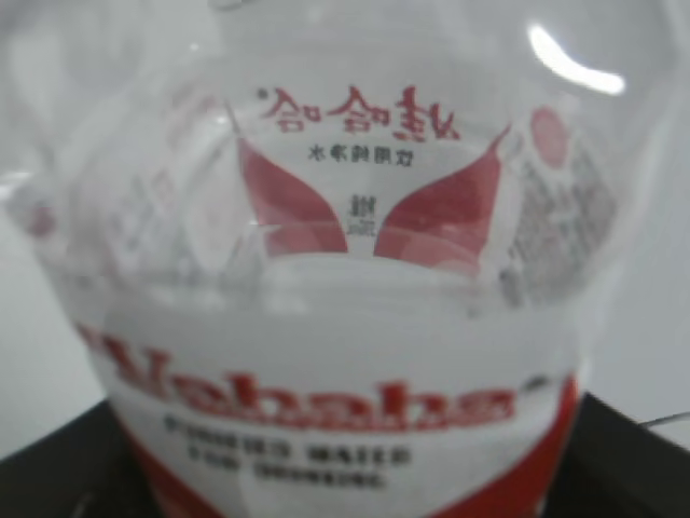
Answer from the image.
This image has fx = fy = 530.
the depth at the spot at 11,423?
Its depth is about 282mm.
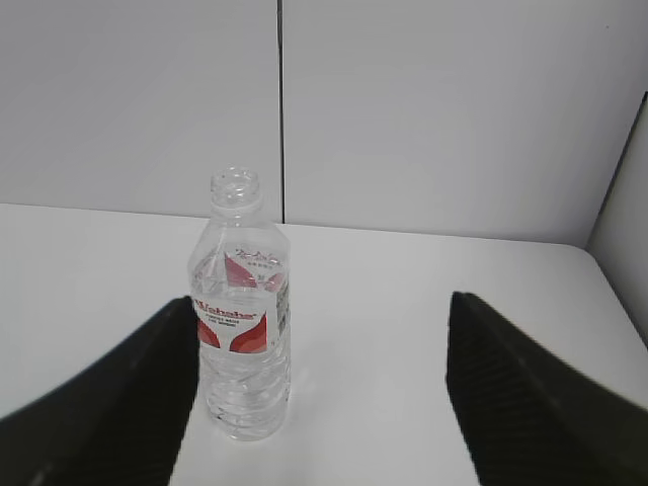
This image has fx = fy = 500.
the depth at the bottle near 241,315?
Its depth is about 310mm.
